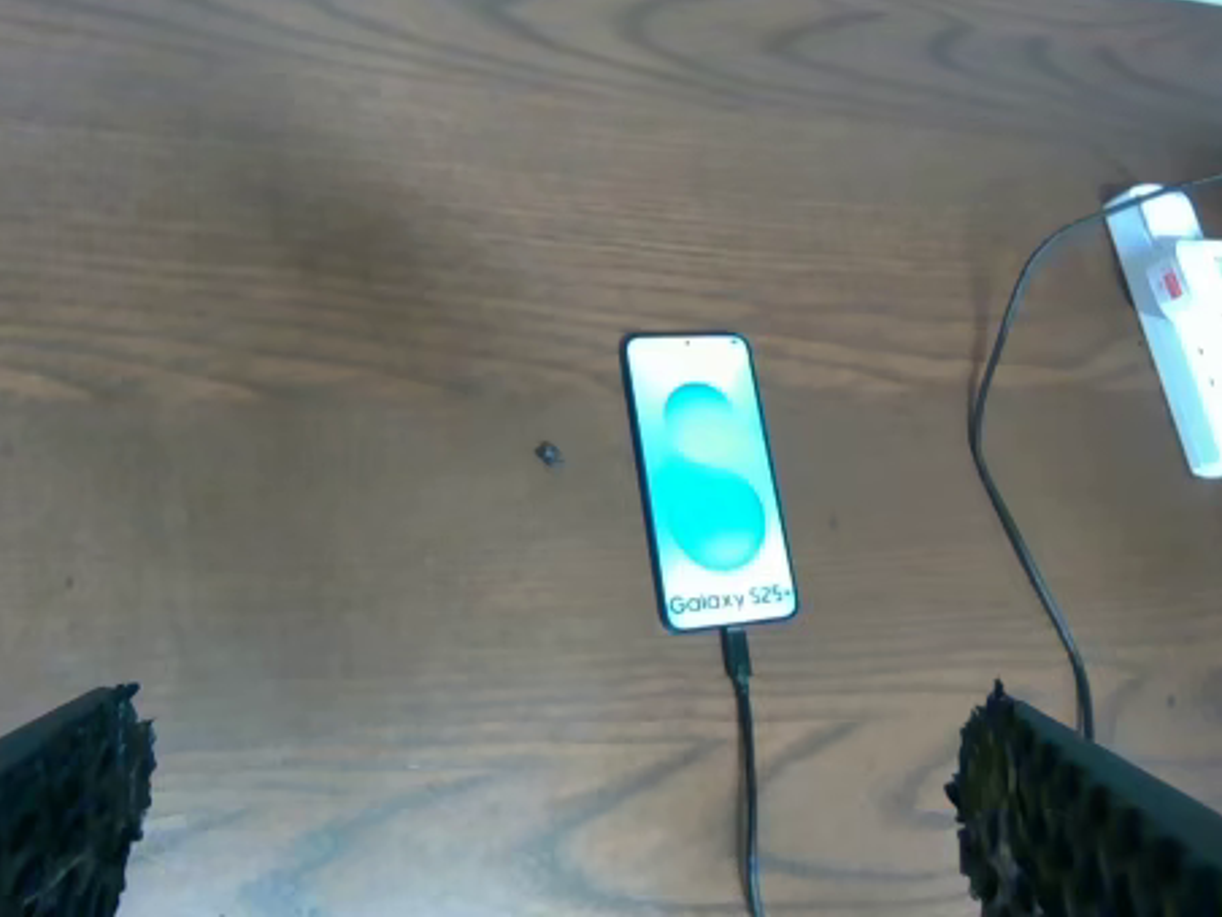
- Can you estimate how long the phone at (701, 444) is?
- 157 mm end to end.
